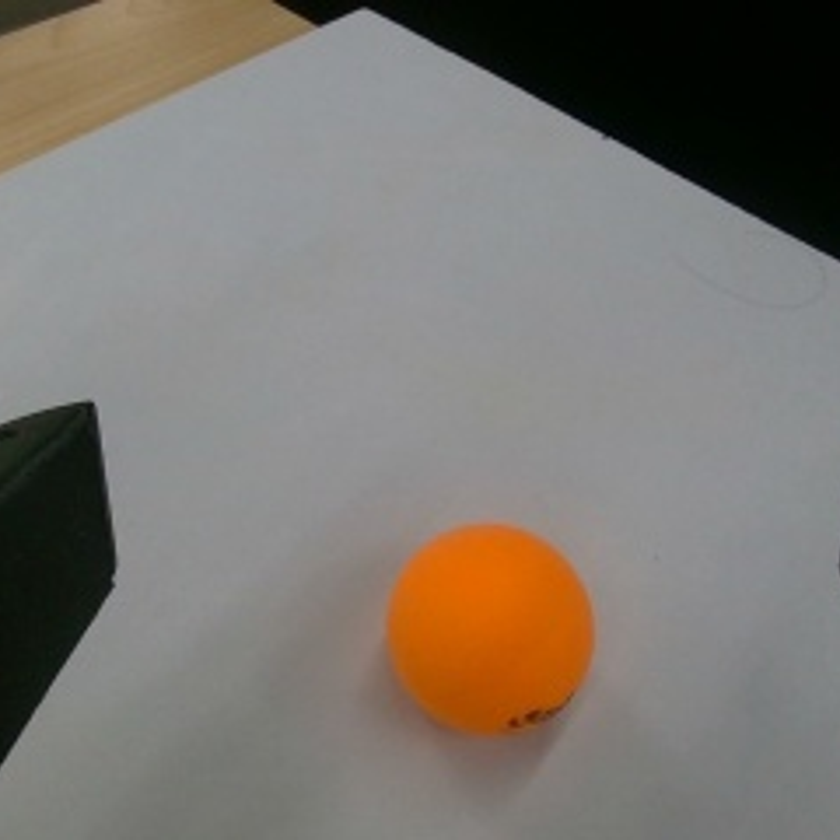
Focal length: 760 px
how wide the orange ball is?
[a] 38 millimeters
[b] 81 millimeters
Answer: [a]
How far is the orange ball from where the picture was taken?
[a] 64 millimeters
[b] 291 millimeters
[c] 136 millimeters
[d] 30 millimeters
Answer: [c]
